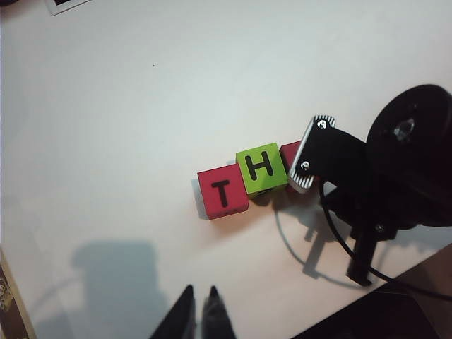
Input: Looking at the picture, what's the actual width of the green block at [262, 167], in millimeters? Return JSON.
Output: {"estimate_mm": 49}
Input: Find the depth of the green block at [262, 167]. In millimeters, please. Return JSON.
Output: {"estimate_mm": 373}
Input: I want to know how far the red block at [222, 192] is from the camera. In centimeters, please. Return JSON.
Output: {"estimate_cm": 36.6}
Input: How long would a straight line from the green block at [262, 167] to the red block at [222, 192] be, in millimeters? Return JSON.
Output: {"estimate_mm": 54}
